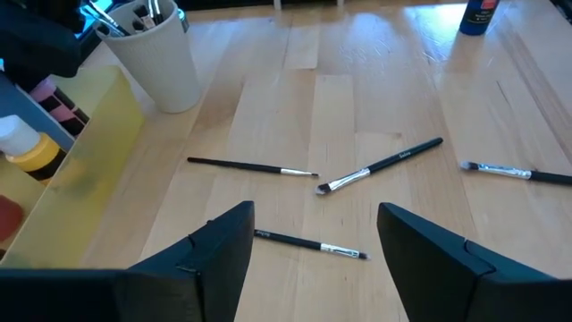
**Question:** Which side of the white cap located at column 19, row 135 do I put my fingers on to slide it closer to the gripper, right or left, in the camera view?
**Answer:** left

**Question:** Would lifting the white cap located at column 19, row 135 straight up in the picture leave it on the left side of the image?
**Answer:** yes

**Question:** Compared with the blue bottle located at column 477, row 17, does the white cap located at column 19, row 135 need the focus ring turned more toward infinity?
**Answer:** no

